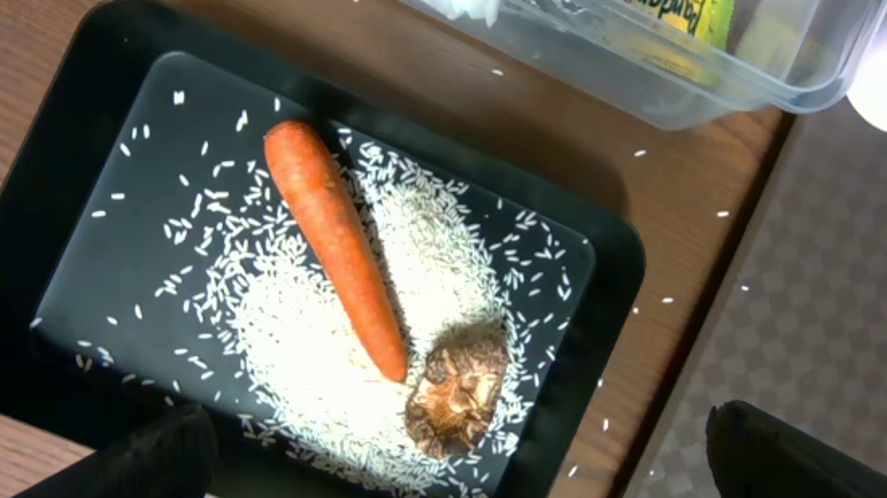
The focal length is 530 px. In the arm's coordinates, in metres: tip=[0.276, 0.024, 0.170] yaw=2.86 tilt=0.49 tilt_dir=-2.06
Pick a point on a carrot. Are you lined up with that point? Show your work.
Carrot: pixel (300, 163)
Where the gripper would land: (422, 317)
Error right in the picture: about -0.058 m
Error up in the picture: about 0.073 m
Picture right, in the arm's axes = (cos(yaw), sin(yaw)) = (cos(2.86), sin(2.86)) = (-0.961, 0.278)
Picture up, in the arm's axes = (-sin(yaw), cos(yaw)) = (-0.278, -0.961)
Move = error right * picture right + error up * picture up = -0.058 * (-0.961, 0.278) + 0.073 * (-0.278, -0.961) = (0.035, -0.086) m
Target = tip + move = (0.276, 0.024) + (0.035, -0.086) = (0.311, -0.062) m
Length of the move = sqrt(0.035^2 + (-0.086)^2) = 0.093 m
Lined up (within 0.02 m)? 0.093 >= 0.02, so no
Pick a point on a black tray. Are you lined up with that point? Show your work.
Black tray: pixel (81, 261)
Where the gripper would land: (422, 317)
Error right in the picture: about -0.168 m
Error up in the picture: about 0.026 m
Picture right, in the arm's axes = (cos(yaw), sin(yaw)) = (cos(2.86), sin(2.86)) = (-0.961, 0.278)
Picture up, in the arm's axes = (-sin(yaw), cos(yaw)) = (-0.278, -0.961)
Move = error right * picture right + error up * picture up = -0.168 * (-0.961, 0.278) + 0.026 * (-0.278, -0.961) = (0.154, -0.072) m
Target = tip + move = (0.276, 0.024) + (0.154, -0.072) = (0.430, -0.048) m
Length of the move = sqrt(0.154^2 + (-0.072)^2) = 0.170 m
Lined up (within 0.02 m)? 0.170 >= 0.02, so no
